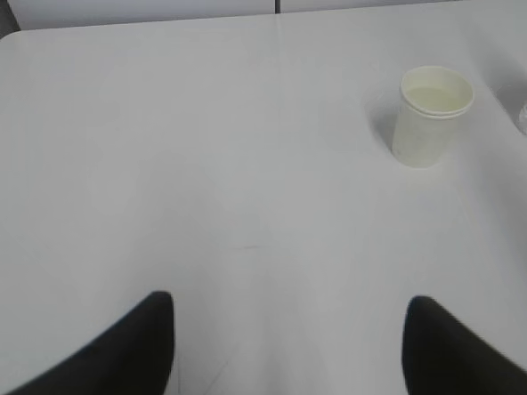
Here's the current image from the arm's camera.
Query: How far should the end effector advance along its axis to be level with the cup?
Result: 31.4 centimetres
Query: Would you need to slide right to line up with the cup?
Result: yes
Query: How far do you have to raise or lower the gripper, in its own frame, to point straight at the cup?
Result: up 2.2 centimetres
